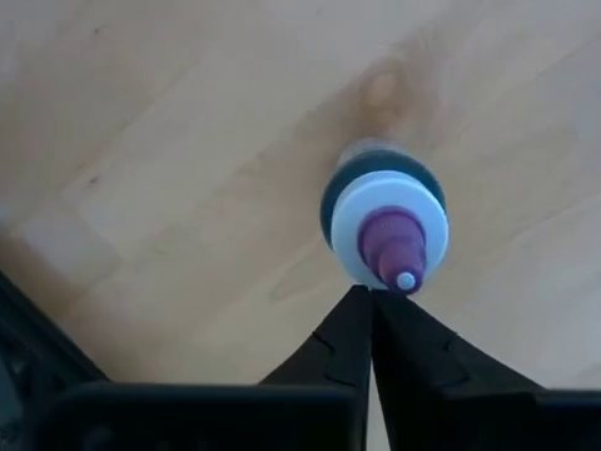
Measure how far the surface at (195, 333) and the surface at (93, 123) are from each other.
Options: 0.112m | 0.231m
0.112m

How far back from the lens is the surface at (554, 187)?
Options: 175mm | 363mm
175mm

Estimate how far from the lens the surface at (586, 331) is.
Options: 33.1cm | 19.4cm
19.4cm

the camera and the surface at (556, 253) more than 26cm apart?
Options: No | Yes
No

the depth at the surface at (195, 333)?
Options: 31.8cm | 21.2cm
21.2cm

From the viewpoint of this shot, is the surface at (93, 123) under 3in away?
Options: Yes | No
No

